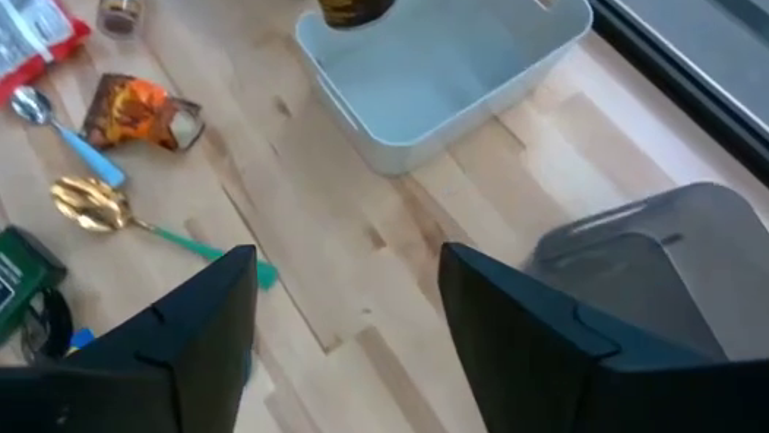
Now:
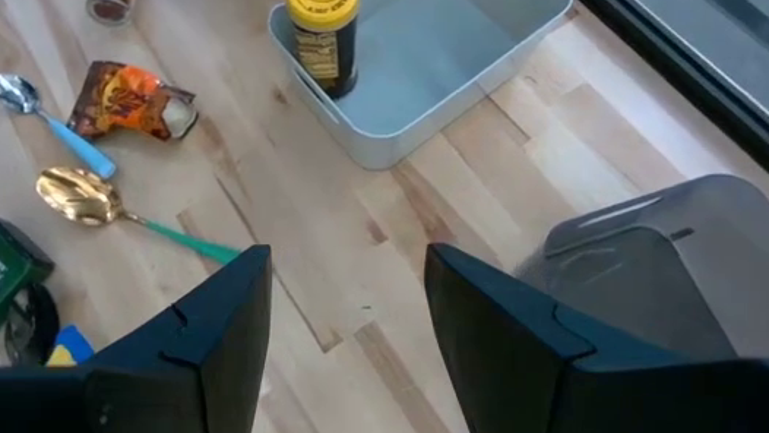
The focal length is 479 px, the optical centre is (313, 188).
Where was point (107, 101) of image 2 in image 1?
[117, 113]
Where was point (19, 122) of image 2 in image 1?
[33, 133]
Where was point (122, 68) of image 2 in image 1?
[131, 80]
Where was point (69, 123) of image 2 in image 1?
[80, 134]
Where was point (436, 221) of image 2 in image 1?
[434, 228]
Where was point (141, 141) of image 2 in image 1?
[149, 151]
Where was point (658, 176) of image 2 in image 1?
[651, 182]
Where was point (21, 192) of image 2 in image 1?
[35, 200]
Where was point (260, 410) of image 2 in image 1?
[265, 410]
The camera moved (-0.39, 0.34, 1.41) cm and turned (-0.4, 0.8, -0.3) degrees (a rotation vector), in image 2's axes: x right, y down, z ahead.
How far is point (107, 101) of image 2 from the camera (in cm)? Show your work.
In image 1: (117, 113)
Lens distortion: small
Corrected for the turn = (117, 113) rotated by (0.4, -0.8, 0.3) degrees = (109, 108)
Shift in y = 108 - 101 = 7 px, too small to triangulate
Depth: about 42.1 cm
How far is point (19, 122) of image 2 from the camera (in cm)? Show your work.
In image 1: (33, 133)
Lens distortion: small
Corrected for the turn = (33, 133) rotated by (0.4, -0.8, 0.3) degrees = (24, 128)
Shift in y = 128 - 122 = 6 px, too small to triangulate
Depth: about 43.1 cm
